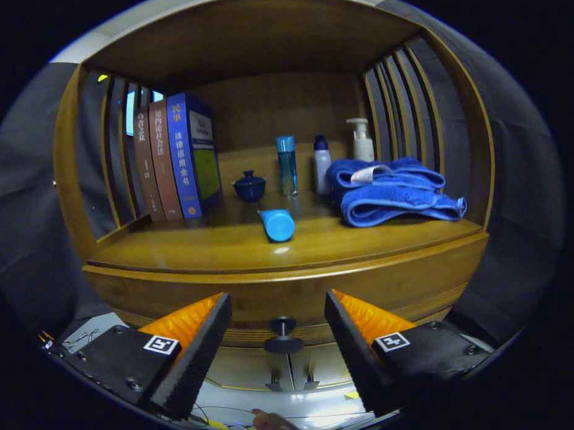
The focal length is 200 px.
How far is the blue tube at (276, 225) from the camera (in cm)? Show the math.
Physical size ≈ 3.2 cm
Edges: (264, 229), (293, 220)
Apparent size = √((293 - 264)² + (229 - 220)²) = 30 px
Depth = focal length · physical size / apparent size = 200 · 3.2 / 30 = 21.3 cm
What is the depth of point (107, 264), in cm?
17.9
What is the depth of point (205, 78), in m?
0.373
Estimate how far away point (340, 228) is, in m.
0.233
